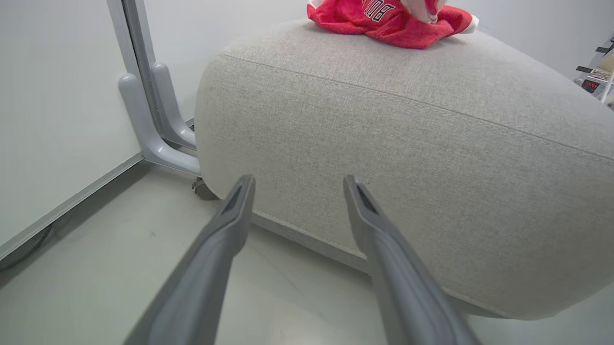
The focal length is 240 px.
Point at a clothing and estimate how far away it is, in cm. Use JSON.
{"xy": [378, 18], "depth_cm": 28.4}
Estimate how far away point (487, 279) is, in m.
0.256
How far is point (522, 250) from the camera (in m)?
0.222
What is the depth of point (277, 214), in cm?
34.6
